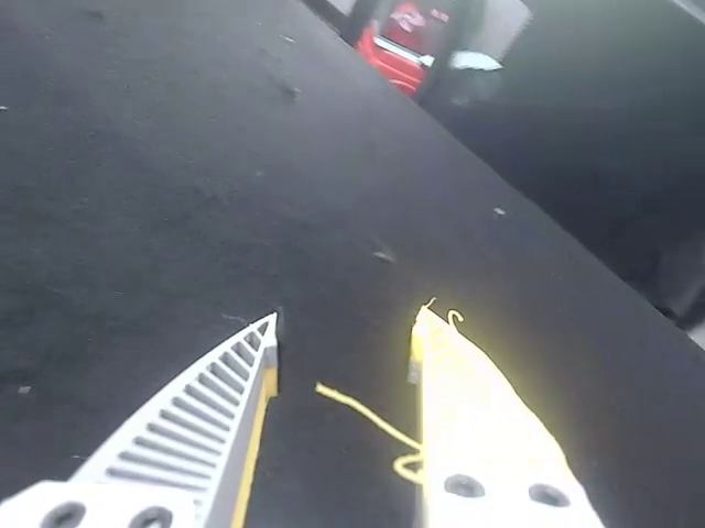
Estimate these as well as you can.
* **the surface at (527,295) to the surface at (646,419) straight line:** 103 mm
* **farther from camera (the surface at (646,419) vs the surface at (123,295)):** The surface at (646,419)
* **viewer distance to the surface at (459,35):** 792 mm
